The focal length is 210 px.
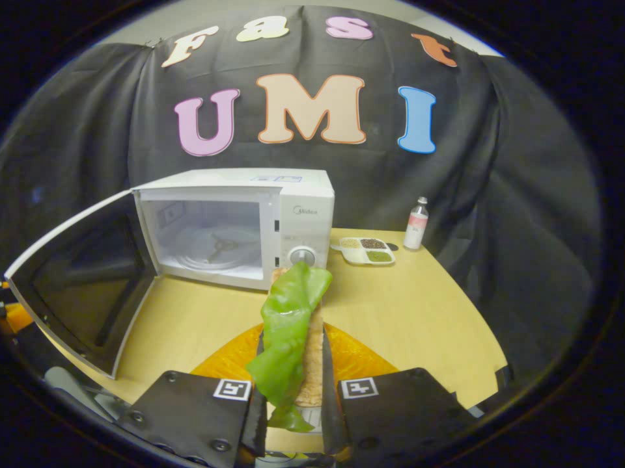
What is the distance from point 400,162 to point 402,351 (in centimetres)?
68.1

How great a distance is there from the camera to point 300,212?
315 mm

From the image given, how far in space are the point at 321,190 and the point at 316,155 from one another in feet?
1.427

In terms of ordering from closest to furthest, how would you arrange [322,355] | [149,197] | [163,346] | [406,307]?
[322,355] < [163,346] < [149,197] < [406,307]

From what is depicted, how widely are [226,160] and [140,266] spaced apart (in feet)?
1.726

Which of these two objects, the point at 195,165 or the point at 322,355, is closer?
the point at 322,355

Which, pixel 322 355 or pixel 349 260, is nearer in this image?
pixel 322 355

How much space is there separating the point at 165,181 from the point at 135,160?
57.4 centimetres

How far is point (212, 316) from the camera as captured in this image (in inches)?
13.56

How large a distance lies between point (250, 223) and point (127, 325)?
0.458 metres

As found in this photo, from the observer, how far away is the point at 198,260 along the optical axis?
1.439ft

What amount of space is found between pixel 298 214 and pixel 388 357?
0.321m

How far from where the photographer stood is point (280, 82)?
55.3 centimetres

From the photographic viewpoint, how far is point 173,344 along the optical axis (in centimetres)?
25.2

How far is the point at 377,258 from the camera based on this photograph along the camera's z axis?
60.4 centimetres

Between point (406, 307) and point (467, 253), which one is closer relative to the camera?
point (406, 307)

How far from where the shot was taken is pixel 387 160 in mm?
683

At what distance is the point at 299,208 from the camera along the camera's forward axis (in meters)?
0.312

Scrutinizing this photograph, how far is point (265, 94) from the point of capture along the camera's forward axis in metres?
0.574

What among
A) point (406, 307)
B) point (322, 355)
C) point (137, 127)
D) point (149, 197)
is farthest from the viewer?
point (137, 127)

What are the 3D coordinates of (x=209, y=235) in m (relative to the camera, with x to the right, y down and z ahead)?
(-0.284, 0.004, 0.525)

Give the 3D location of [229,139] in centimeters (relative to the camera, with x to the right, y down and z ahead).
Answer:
(-29.3, -39.7, 64.6)

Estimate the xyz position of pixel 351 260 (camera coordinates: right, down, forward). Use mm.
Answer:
(112, 87, 587)
